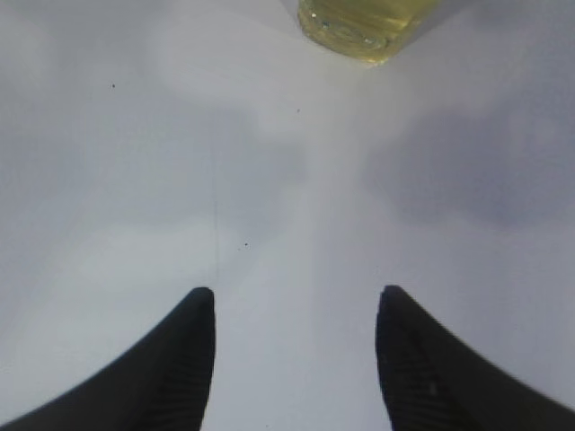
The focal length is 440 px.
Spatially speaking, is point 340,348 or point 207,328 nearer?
point 207,328

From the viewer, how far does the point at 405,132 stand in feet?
0.823

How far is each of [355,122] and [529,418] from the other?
0.662 feet

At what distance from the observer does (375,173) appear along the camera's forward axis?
9.89 inches

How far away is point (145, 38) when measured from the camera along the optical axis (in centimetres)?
24.9

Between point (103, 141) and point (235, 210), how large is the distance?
0.083 m

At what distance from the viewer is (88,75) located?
24.9cm

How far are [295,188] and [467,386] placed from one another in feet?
0.601

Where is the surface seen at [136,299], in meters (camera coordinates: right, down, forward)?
(-0.086, 0.056, 0.252)

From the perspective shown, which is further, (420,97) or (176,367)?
(420,97)

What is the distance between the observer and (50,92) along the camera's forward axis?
0.817 ft

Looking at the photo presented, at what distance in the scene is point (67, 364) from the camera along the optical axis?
0.827 feet

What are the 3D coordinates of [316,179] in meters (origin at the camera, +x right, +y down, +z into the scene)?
(0.017, -0.013, 0.251)

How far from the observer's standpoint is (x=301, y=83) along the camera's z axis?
0.250m

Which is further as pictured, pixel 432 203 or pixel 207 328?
pixel 432 203

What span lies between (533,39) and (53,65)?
0.881 ft

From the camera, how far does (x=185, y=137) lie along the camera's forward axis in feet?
0.821
